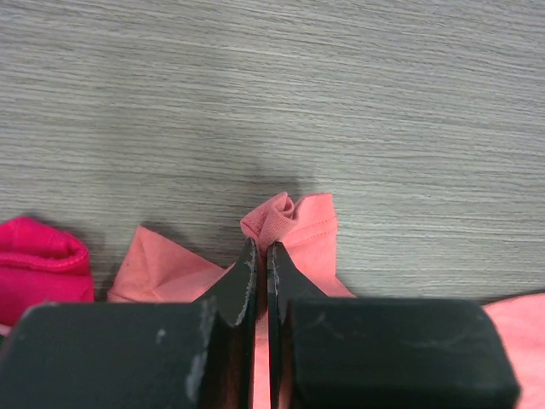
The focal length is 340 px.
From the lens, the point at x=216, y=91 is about 188 millimeters away.
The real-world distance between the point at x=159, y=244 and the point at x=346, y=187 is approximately 117 millimeters.
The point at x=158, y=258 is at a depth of 191 millimeters.
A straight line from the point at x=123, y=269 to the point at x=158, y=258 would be 21 millimeters long.
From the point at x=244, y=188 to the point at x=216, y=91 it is 57 millimeters.
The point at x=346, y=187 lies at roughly 210 millimeters from the camera.
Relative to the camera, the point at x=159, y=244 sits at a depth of 191 millimeters.
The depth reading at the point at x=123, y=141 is 183 millimeters.
